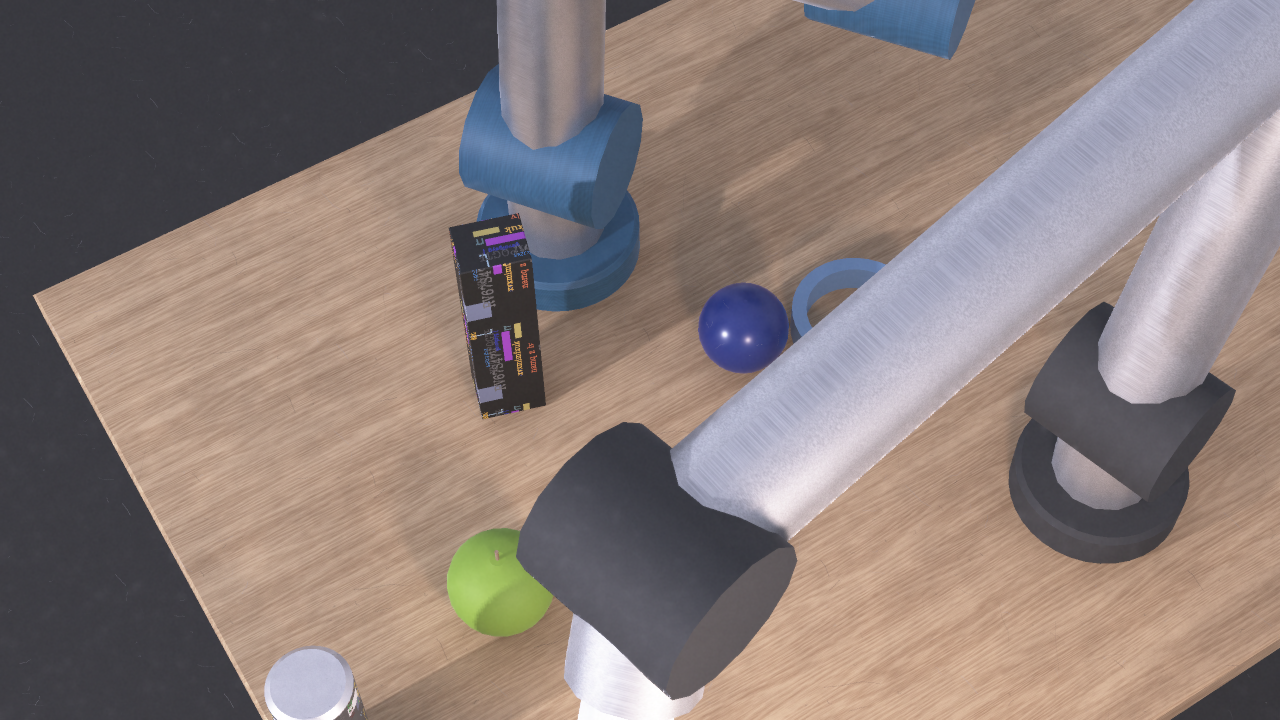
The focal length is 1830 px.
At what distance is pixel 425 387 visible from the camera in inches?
53.60

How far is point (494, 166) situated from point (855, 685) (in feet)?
1.439

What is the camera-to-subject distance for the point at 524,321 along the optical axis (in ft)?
4.122

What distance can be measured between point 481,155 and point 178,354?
0.939ft

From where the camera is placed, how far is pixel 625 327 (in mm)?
1390

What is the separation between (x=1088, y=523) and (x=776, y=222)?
35.3 centimetres

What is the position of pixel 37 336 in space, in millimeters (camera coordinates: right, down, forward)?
(-816, -32, 2481)

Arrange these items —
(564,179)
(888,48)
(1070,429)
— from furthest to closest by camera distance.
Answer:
(888,48) > (564,179) > (1070,429)

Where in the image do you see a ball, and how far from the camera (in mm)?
(743,328), 1315 mm

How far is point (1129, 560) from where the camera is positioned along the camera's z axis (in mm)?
1272

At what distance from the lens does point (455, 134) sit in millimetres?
1497

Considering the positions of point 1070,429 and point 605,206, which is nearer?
point 1070,429

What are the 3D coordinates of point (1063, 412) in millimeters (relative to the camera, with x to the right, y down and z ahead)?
(275, 34, 1191)

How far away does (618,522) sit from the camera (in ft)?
2.780

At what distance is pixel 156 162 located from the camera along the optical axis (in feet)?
8.688

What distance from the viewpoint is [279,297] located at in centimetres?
140.8

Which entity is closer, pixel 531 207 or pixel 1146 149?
pixel 1146 149

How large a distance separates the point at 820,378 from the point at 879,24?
0.449 meters
